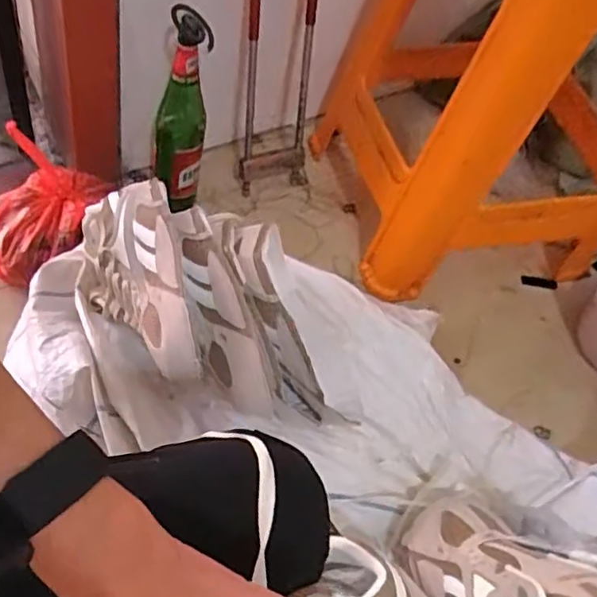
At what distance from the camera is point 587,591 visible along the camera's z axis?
1.713 feet

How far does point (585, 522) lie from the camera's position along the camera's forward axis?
2.595 feet

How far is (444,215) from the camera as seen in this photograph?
864mm

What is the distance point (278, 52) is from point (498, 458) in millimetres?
692

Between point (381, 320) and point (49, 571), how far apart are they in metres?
0.602

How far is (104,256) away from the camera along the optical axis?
2.106 feet

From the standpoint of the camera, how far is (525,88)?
0.765 m

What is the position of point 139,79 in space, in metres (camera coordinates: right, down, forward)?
(-0.295, -0.373, 1.122)

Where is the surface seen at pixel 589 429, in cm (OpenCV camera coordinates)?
(37.9, 19.3, 92.1)

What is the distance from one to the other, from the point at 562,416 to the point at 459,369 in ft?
0.482

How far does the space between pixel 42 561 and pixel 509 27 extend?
27.88 inches

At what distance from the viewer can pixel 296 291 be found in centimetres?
78.8

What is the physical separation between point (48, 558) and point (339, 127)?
0.987 m

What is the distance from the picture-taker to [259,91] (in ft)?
3.540

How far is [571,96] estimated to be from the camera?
116.4cm

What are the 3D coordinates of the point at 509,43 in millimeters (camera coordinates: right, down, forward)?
(196, -244, 739)

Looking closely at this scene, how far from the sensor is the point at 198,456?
0.362m
